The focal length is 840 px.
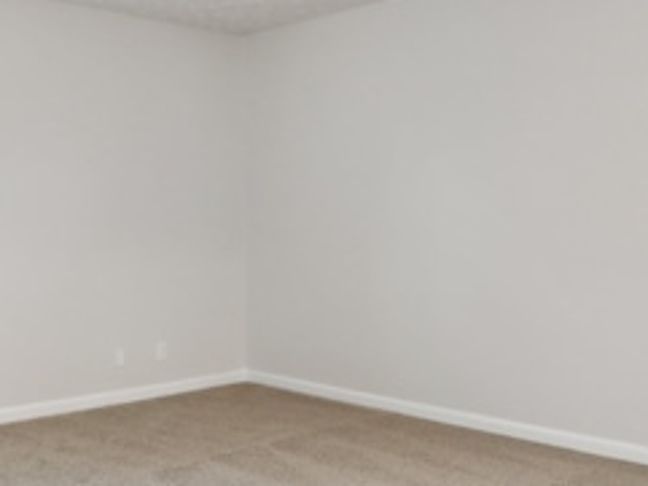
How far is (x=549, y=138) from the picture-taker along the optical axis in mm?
4618

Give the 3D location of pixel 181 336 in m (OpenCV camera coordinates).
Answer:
(-1.03, 0.67, 5.91)

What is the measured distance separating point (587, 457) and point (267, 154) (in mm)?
3010

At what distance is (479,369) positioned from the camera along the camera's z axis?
4.94 meters

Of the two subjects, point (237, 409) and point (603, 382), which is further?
point (237, 409)

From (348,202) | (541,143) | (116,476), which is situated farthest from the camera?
(348,202)

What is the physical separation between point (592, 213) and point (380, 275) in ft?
4.81

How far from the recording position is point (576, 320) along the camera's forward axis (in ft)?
14.9

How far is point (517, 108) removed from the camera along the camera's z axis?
4.73 m

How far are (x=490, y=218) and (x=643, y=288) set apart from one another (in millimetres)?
930

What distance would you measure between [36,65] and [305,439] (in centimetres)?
278

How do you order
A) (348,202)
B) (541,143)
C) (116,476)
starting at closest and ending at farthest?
(116,476) < (541,143) < (348,202)

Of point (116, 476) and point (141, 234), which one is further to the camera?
point (141, 234)

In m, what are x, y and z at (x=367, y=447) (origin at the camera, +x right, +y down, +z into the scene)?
(0.22, 1.09, 4.55)

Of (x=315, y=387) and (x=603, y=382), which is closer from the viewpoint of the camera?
(x=603, y=382)

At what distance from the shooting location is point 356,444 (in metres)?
4.60

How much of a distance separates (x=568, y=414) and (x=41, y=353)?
3.10 meters

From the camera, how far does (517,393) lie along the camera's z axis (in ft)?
15.6

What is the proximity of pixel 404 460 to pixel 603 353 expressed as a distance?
1.16 meters

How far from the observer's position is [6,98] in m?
4.89

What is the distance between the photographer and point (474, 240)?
4955 mm

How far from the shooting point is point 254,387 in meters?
6.03

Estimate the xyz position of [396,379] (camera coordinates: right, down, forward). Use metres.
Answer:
(0.44, 0.86, 5.37)
